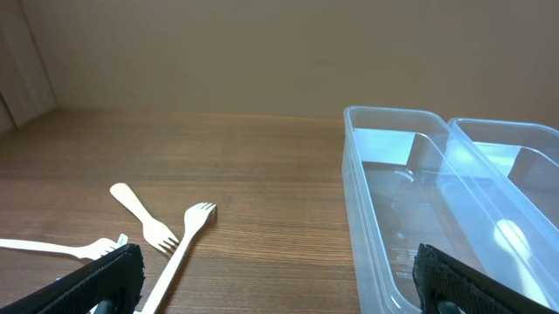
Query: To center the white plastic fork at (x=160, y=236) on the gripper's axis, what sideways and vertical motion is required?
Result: Left: 0.133 metres; down: 0.143 metres.
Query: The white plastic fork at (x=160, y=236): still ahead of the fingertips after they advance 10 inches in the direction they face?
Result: No.
